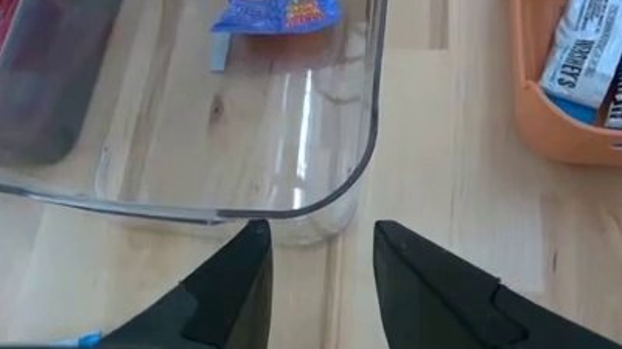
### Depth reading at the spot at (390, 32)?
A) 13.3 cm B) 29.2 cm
B)

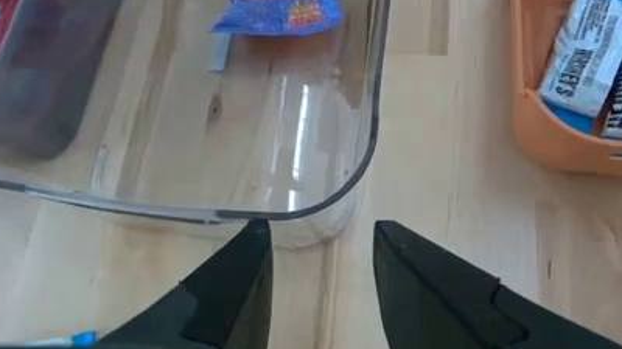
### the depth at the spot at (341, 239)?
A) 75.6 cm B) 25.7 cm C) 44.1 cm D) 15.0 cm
B)

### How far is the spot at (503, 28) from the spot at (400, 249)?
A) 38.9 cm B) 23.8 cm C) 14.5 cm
B)

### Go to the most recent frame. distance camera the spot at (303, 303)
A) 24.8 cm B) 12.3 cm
A)

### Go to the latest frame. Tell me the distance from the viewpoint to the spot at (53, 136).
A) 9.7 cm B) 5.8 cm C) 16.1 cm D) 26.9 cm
D)

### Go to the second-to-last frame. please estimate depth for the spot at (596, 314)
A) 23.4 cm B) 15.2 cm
A)

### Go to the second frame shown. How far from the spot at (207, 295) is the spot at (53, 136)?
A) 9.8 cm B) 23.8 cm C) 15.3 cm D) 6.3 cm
B)

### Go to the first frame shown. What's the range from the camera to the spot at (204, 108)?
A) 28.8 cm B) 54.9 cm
A)

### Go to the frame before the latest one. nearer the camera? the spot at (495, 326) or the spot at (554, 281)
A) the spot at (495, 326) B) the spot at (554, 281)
A)

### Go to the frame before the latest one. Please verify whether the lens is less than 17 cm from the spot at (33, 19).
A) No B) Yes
A)

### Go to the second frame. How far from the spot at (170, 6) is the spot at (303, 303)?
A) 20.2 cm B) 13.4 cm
A)

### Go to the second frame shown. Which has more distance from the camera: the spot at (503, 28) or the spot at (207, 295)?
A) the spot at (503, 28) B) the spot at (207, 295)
A)

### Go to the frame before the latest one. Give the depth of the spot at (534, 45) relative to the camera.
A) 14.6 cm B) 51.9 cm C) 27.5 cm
C)

